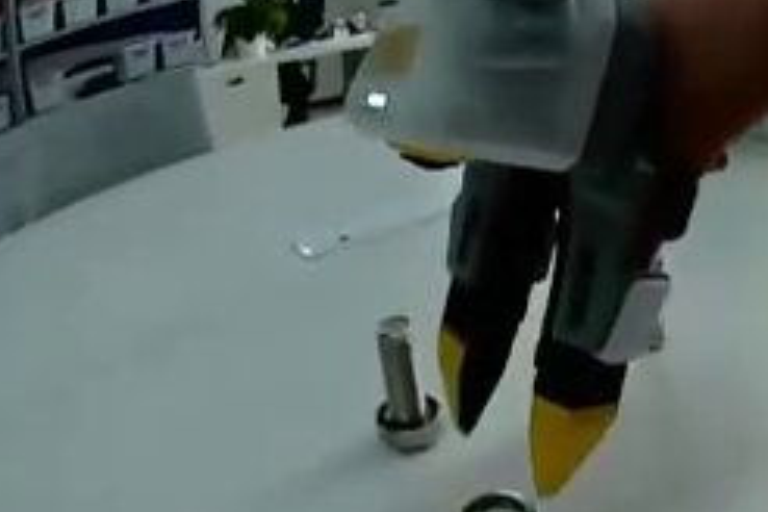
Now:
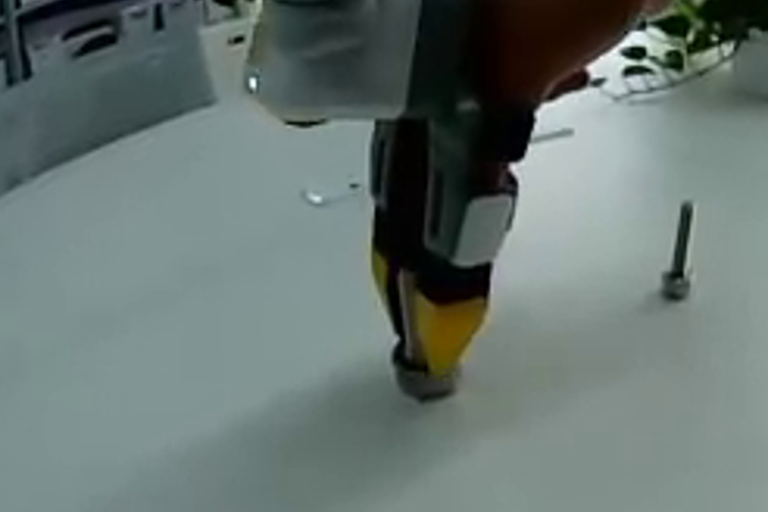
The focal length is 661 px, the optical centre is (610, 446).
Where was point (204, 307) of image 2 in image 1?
[210, 354]
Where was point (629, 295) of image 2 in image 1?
hidden
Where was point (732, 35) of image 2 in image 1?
hidden
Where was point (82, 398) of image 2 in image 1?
[94, 441]
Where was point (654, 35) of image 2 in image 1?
hidden
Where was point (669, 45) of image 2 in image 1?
hidden
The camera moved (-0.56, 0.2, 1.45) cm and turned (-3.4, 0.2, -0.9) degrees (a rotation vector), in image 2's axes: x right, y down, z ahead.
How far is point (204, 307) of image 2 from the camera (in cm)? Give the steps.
Same point in image 1: (210, 354)
Lens distortion: too large to triangulate
Depth by eye: about 36.2 cm
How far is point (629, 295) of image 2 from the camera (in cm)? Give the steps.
Same point in image 1: hidden, so can't triangulate
Depth by eye: about 39.2 cm
